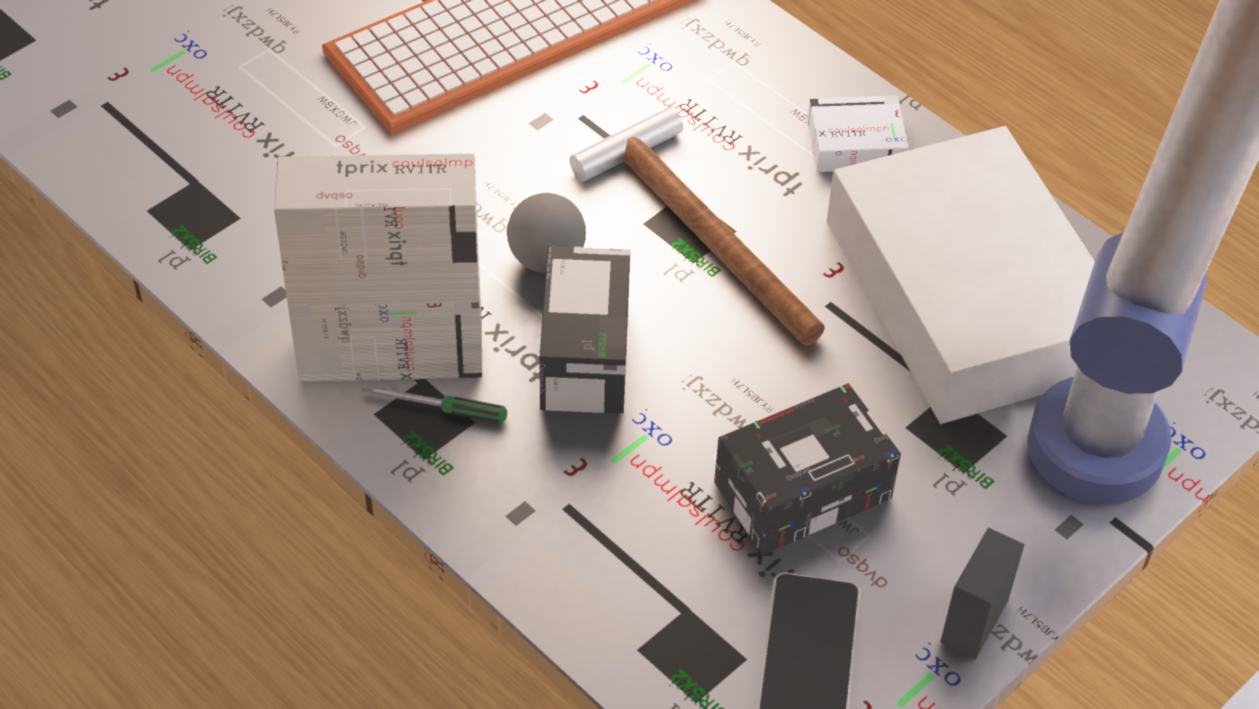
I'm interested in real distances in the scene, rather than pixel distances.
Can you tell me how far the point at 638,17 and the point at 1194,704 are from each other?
3.462 feet

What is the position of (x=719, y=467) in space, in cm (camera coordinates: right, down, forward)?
(7.2, 9.1, 179.1)

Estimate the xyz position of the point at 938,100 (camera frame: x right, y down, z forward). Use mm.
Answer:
(439, -361, 3174)

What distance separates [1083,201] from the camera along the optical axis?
3057mm

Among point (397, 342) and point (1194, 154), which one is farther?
point (397, 342)

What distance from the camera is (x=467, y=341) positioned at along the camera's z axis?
1.841 meters

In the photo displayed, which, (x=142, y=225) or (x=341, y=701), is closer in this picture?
(x=142, y=225)

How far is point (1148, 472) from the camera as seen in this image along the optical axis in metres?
1.795

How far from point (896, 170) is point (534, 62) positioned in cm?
37.5

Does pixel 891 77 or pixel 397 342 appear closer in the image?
pixel 397 342

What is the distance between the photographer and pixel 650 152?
201.6cm

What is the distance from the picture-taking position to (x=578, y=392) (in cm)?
183.9

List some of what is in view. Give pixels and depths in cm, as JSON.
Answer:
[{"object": "ball", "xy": [543, 228], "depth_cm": 190.3}]

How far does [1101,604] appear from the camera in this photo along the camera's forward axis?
177.3cm

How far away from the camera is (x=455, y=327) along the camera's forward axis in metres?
1.827

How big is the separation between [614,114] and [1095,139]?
1.251m

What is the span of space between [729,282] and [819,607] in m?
0.345

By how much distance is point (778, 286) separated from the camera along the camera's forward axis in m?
1.918
